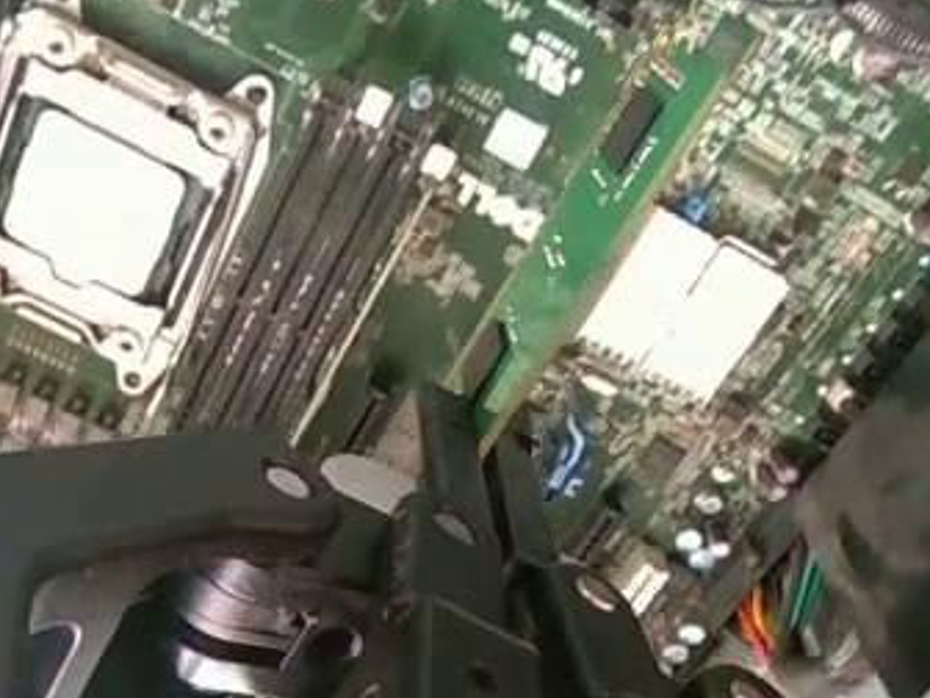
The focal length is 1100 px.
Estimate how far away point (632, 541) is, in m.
0.352
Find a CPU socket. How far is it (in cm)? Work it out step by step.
Position in the image: (114, 175)
Opposite edges: (28, 316), (151, 65)
Size in the image = sqrt((151 - 28)^2 + (316 - 65)^2) = 280 px
Real size ≈ 8.1 cm
Depth = focal length * real size / size in the image = 1100 * 8.1 / 280 = 31.8 cm
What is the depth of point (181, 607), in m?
0.114
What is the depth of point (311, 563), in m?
0.119
